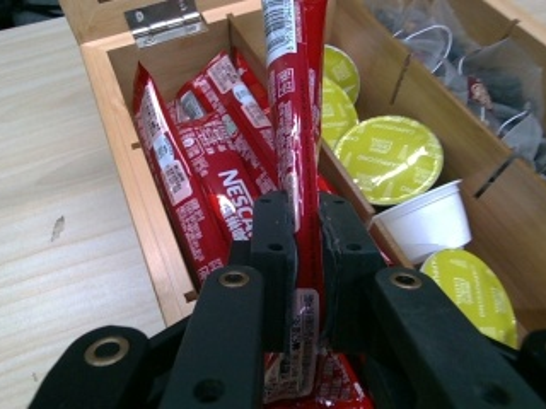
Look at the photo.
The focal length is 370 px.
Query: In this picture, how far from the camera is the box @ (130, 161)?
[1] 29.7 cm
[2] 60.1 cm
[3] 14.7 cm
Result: [3] 14.7 cm
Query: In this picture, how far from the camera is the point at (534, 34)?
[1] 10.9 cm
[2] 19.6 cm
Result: [2] 19.6 cm
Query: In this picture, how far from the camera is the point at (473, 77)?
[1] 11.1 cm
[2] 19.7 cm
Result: [2] 19.7 cm
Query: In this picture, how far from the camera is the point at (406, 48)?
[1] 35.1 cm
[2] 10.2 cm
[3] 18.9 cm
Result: [3] 18.9 cm
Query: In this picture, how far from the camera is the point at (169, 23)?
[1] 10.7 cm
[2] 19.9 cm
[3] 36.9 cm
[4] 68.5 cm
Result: [2] 19.9 cm
